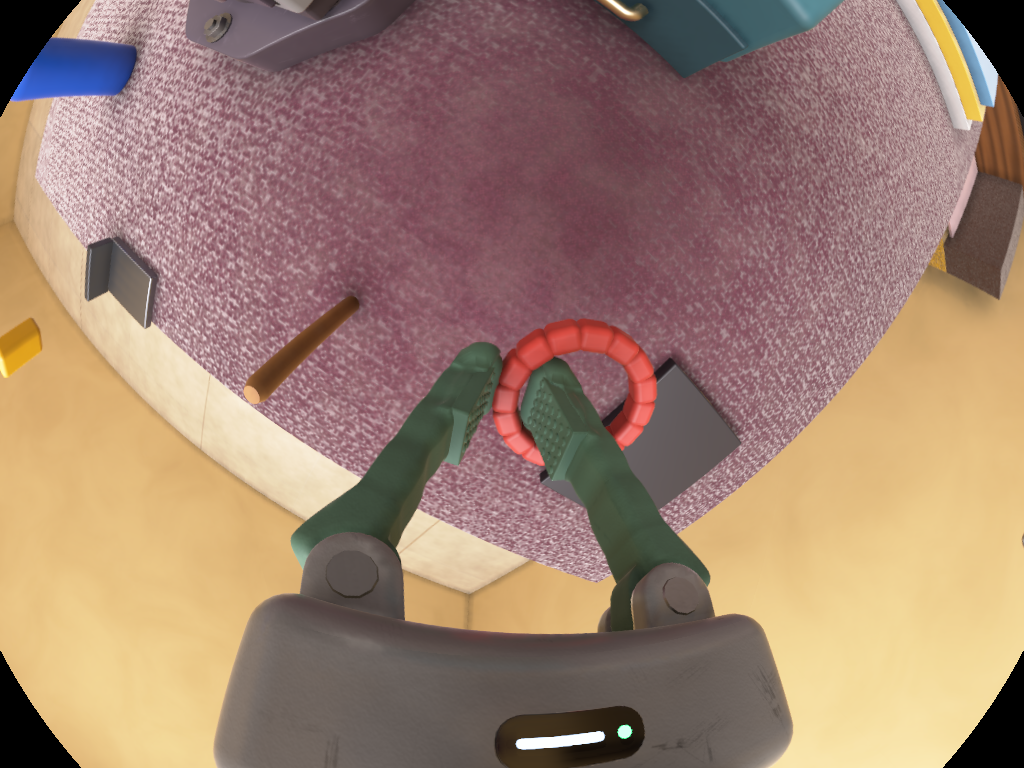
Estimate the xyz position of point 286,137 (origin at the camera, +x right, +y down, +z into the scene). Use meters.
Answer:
(-0.169, -0.185, 0.175)

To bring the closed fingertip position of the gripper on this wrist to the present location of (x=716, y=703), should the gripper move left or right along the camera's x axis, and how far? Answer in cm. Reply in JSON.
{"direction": "right", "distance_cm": 3.0}

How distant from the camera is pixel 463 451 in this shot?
104 millimetres

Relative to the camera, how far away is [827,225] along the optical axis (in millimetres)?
210

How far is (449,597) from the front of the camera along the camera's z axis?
1.751 meters

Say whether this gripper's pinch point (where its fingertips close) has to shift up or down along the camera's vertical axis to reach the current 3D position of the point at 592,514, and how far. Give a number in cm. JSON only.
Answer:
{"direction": "down", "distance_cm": 3.8}

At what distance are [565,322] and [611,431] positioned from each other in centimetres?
5.4

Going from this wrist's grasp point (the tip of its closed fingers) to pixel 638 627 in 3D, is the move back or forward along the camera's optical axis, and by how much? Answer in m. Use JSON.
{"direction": "back", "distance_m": 0.082}

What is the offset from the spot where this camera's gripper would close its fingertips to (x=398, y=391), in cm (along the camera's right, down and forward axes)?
(-9.7, 0.7, 15.3)

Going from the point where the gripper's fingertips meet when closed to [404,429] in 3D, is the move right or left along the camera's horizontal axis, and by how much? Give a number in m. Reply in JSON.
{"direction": "left", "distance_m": 0.028}

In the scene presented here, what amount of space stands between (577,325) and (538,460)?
60 millimetres

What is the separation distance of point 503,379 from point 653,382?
57 millimetres

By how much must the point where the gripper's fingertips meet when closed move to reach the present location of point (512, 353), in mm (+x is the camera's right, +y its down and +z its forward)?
(0, -10, -11)

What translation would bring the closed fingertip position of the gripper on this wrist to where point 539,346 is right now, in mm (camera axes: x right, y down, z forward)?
(10, -12, -18)

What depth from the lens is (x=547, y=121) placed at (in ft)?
0.612

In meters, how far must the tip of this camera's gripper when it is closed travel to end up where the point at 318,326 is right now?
0.135

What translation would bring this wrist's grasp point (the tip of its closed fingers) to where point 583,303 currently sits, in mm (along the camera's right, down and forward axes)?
(54, -60, 119)

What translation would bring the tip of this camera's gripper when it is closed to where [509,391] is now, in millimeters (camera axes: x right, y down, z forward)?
(-1, 4, -9)

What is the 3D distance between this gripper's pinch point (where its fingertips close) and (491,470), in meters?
0.220

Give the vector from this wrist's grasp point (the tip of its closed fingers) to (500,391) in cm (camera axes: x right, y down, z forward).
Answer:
(-0.4, 0.4, -0.9)
